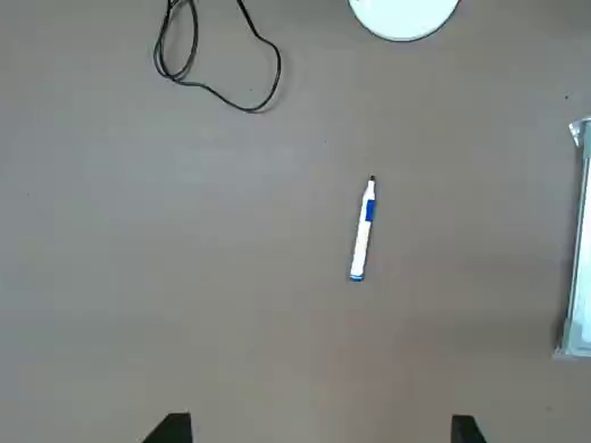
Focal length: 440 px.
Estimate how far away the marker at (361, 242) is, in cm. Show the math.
Actual size ≈ 13.7 cm
Edges: (355, 281), (373, 176)
Apparent size = √((373 − 355)² + (281 − 176)²) = 107 px
Depth = focal length × actual size ÷ apparent size = 440 × 13.7 ÷ 107 = 56.3 cm
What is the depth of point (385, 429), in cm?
61.4
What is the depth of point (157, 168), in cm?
58.2
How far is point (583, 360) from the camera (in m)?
0.58
